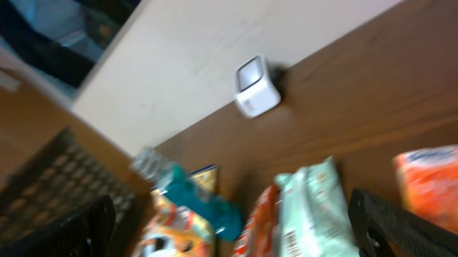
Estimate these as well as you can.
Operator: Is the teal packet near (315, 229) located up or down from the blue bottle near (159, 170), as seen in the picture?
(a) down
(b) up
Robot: a
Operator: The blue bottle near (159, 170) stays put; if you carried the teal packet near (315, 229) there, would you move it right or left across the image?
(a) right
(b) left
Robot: b
